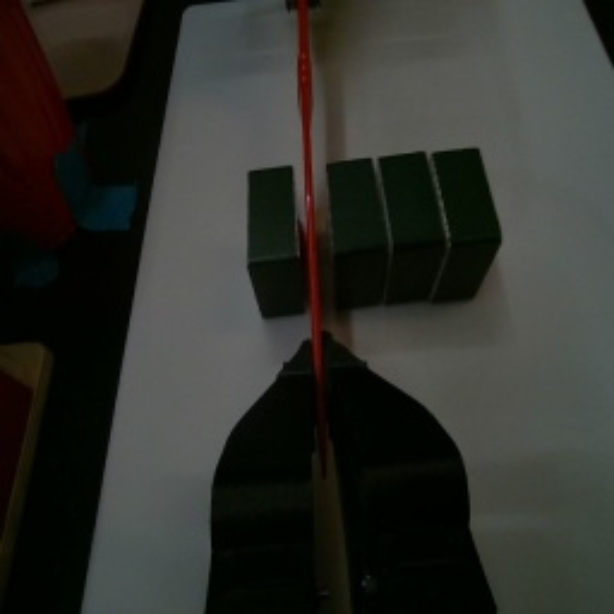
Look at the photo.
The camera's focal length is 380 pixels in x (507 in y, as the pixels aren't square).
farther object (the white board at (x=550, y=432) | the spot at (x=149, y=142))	the spot at (x=149, y=142)
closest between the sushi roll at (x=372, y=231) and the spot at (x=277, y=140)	the sushi roll at (x=372, y=231)
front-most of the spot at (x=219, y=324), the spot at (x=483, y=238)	the spot at (x=483, y=238)
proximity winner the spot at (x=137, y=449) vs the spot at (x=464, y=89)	the spot at (x=137, y=449)
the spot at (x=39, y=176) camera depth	7.3 in
